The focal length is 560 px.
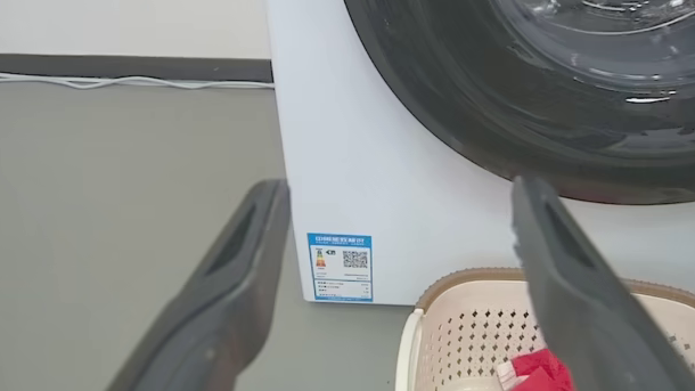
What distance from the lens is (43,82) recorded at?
1.18 meters

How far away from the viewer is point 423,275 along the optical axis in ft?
2.00

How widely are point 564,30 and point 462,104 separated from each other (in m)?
0.10

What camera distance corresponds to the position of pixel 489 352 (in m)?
0.58

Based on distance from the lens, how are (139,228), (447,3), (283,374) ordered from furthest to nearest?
(139,228) > (283,374) > (447,3)

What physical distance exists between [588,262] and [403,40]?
350 millimetres

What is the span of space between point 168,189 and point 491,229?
1.777 ft

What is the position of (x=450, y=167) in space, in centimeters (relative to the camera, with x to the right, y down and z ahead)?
(9.5, -2.6, 51.0)

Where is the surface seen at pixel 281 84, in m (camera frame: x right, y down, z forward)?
(-0.055, -0.094, 0.475)

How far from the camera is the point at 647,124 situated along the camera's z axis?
434 millimetres

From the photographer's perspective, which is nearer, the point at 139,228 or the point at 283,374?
the point at 283,374

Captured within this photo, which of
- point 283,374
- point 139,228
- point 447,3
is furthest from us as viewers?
point 139,228

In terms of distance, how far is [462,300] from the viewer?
1.784 feet

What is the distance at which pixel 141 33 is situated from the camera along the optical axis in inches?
44.57

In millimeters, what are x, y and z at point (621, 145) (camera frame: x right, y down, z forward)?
(228, -41, 444)

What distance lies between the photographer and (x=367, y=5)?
1.289ft

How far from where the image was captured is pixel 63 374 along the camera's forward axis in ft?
2.14

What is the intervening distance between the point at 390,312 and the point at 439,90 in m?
0.34

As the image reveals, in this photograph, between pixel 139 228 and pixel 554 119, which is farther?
pixel 139 228

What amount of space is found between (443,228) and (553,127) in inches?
6.49

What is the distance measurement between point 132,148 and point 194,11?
29.6 cm

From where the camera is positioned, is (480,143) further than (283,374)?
No

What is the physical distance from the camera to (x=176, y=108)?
1.09m
